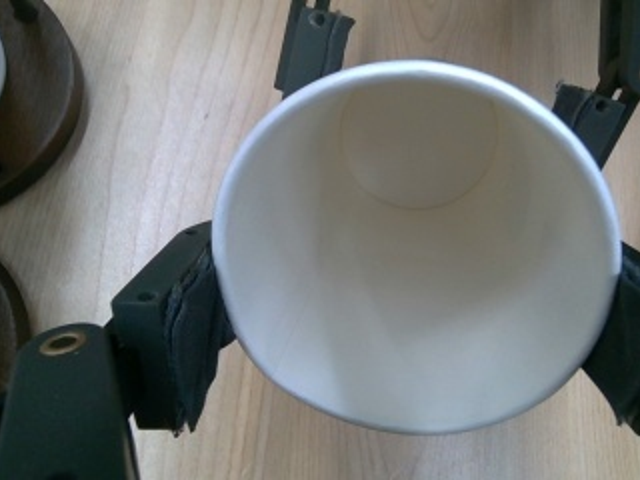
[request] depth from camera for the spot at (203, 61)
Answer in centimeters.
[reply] About 19.0 centimeters.
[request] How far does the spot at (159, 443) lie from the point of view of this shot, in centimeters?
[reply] About 15.2 centimeters.
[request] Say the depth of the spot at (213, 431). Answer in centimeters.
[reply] About 15.5 centimeters.
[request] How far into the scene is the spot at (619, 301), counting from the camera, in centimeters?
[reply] About 6.8 centimeters.
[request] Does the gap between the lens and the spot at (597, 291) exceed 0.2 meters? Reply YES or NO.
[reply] NO.
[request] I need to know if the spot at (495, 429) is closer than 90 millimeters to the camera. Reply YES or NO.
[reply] NO.
